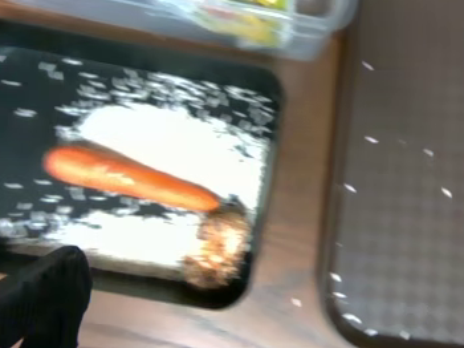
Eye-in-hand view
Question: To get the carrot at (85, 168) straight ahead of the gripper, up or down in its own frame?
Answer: Down

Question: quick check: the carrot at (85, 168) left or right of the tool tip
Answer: Left

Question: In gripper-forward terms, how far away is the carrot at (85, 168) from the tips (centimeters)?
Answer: 21 centimeters

